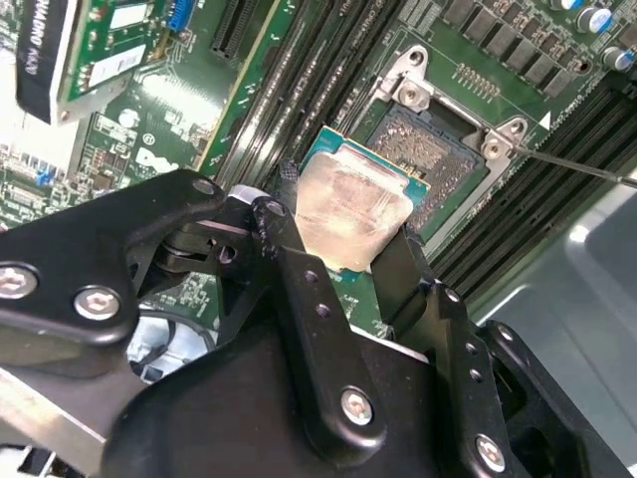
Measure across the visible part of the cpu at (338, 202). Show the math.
True span ~ 4.1 cm
Endpoints: (298, 179), (393, 234)
Span in the image = sqrt((393 - 298)**2 + (234 - 179)**2) = 110 px
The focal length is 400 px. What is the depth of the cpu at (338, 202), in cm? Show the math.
Depth = focal length * true span / span in the image = 400 * 4.1 / 110 = 14.9 cm
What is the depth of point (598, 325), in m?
0.17
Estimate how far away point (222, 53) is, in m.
0.15
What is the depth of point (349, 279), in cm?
16.4
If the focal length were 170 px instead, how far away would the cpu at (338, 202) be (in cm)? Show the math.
Depth = focal length * true span / span in the image = 170 * 4.1 / 110 = 6.3 cm
